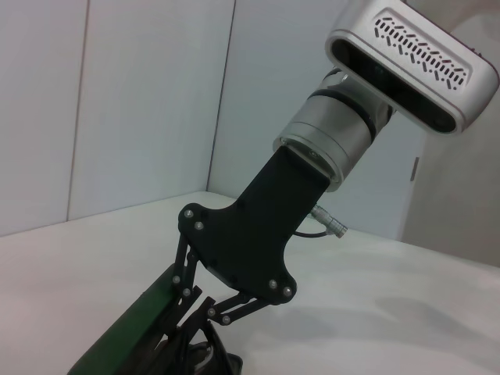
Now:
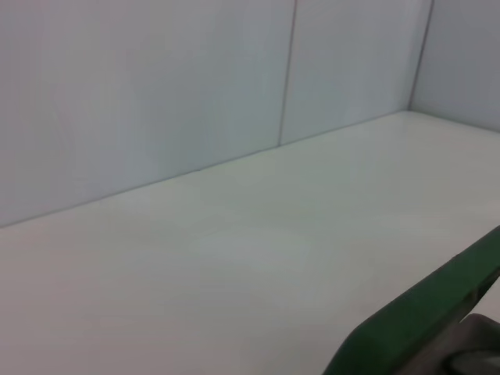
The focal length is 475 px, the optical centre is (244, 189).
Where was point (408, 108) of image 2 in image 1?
[205, 189]
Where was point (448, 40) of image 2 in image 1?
[231, 133]
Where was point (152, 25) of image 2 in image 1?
out of view
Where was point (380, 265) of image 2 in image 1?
hidden
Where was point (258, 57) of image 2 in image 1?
[38, 138]
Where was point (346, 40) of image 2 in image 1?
[134, 128]
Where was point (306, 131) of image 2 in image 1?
[98, 207]
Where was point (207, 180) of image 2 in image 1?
out of view
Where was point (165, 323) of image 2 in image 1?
out of view
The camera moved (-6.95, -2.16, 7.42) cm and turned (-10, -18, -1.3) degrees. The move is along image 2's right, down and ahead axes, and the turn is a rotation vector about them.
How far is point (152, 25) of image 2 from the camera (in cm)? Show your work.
Same point in image 1: out of view, so can't triangulate
Depth by eye ≈ 39.6 cm
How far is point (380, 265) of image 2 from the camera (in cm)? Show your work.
Same point in image 1: hidden, so can't triangulate
Depth by eye ≈ 37.1 cm
